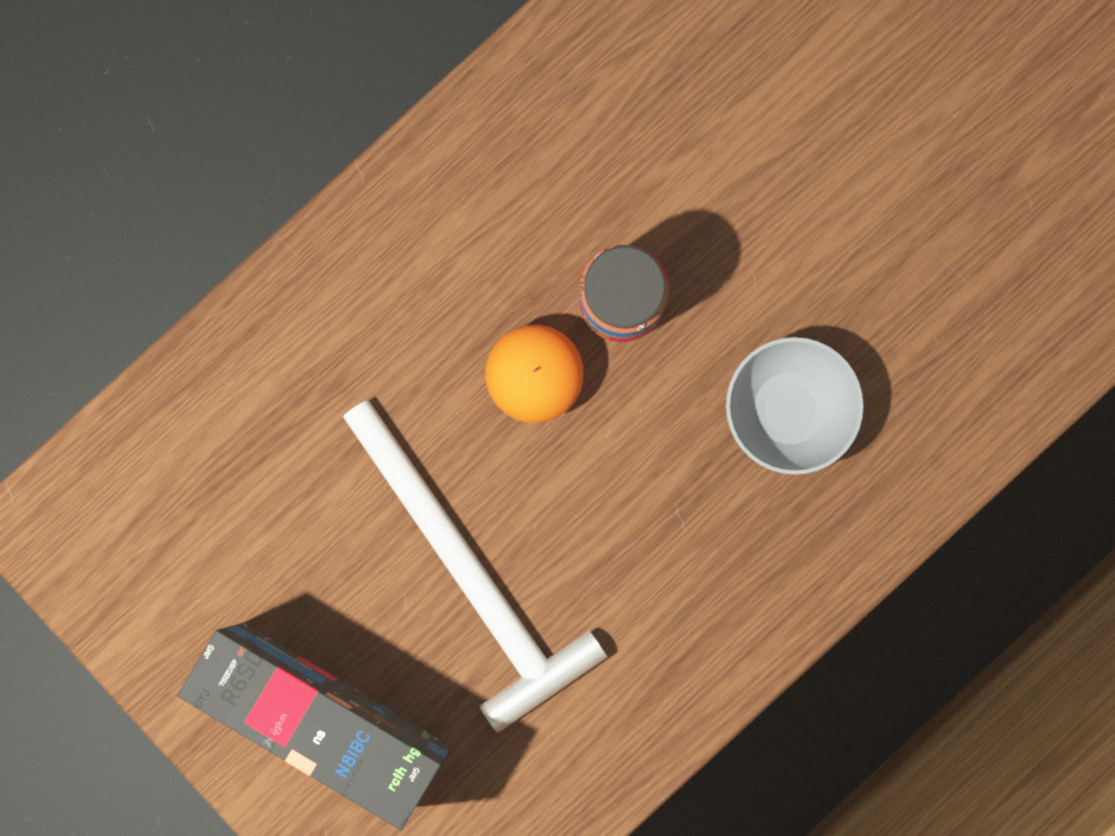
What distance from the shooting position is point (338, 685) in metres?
2.109

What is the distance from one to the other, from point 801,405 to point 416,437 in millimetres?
322

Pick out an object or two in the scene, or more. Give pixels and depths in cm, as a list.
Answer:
- bowl [794, 406]: 215.8 cm
- box [314, 722]: 198.2 cm

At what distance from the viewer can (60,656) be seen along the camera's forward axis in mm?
2990

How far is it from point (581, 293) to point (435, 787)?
1.416ft

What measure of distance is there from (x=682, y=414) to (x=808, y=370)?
11.1 cm

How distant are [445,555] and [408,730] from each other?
150 mm

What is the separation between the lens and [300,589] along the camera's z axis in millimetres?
2157

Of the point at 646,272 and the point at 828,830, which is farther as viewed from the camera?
the point at 828,830

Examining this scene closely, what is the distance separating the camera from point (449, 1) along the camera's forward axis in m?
3.021

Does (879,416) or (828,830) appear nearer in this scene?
(879,416)

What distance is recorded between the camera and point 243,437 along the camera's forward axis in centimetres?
216.3

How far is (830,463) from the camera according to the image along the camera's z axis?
2112 mm

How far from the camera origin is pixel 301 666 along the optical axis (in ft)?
6.838

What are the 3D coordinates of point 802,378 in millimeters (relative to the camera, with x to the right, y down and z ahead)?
(204, -33, 2158)

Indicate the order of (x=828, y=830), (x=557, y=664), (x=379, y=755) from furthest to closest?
(x=828, y=830) → (x=557, y=664) → (x=379, y=755)

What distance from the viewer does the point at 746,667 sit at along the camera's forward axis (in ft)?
7.063

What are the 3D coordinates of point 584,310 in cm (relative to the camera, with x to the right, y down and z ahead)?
(2.2, -8.6, 207.8)
